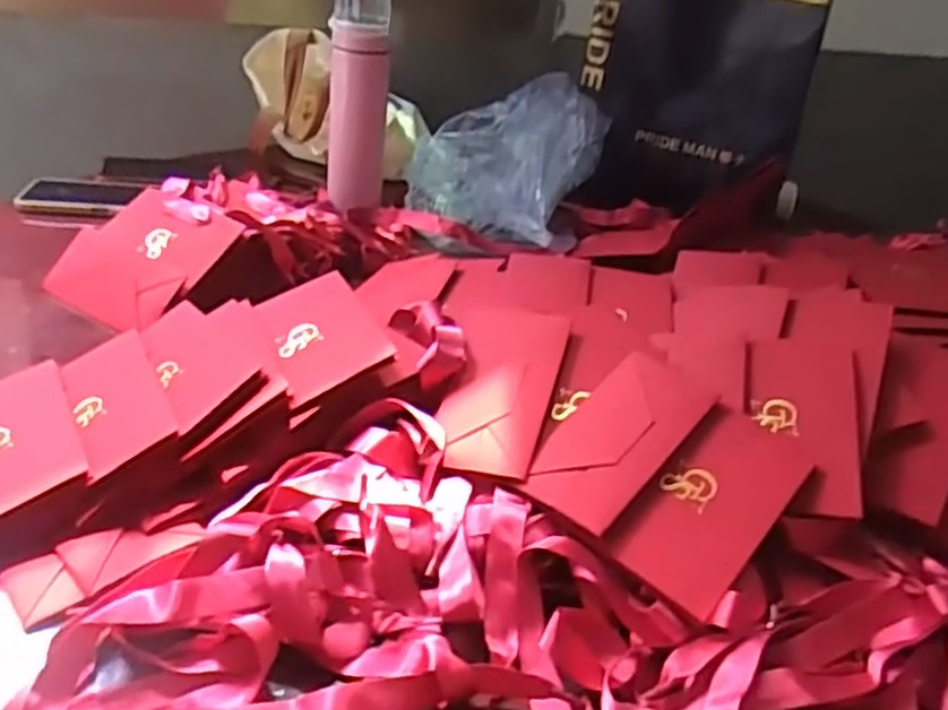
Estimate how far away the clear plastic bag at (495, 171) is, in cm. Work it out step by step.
Opposite edges: (562, 72), (504, 238)
True size ~ 21.4 cm
Apparent size = sqrt((562 - 504)**2 + (238 - 72)**2) = 176 px
Focal length ~ 810 px
Distance from the camera = focal length * true size / apparent size = 810 * 21.4 / 176 = 98.5 cm
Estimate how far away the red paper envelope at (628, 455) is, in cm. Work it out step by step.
Opposite edges: (676, 369), (555, 510)
True size ~ 11.7 cm
Apparent size = sqrt((676 - 555)**2 + (510 - 369)**2) = 186 px
Distance from the camera = focal length * true size / apparent size = 810 * 11.7 / 186 = 51.0 cm
